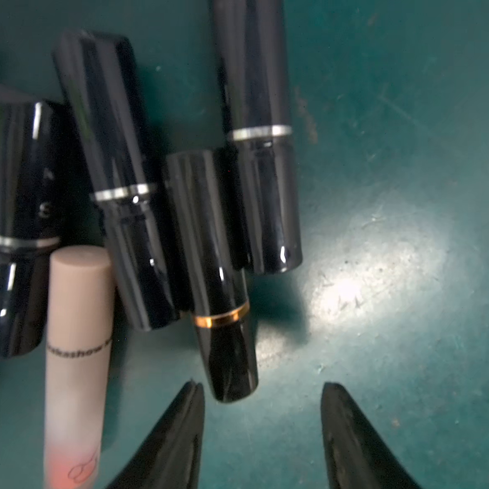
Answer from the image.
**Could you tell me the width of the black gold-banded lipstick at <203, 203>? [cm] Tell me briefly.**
The physical width of the black gold-banded lipstick at <203, 203> comes out to 1.7 centimetres.

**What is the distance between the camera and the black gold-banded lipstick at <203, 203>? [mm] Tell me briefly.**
The black gold-banded lipstick at <203, 203> has a depth from the camera of 83 millimetres.

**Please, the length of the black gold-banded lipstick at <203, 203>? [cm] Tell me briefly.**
The actual length of the black gold-banded lipstick at <203, 203> is close to 7.8 centimetres.

